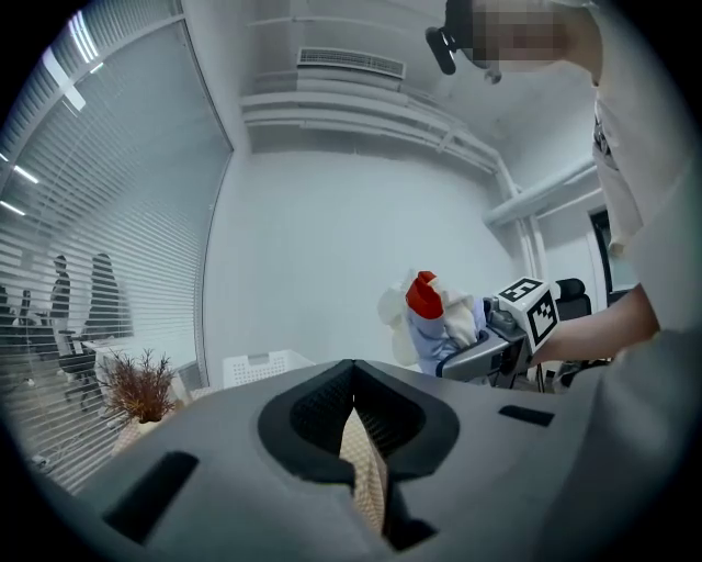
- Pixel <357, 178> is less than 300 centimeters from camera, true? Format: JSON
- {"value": true}
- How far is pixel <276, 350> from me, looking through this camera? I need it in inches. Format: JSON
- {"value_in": 43.5}
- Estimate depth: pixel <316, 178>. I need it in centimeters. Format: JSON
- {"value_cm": 137.1}
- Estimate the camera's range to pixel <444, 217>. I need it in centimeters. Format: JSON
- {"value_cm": 155.4}
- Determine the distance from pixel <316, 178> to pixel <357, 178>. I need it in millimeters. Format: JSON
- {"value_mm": 384}
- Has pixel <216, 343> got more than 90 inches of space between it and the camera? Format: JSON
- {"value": false}
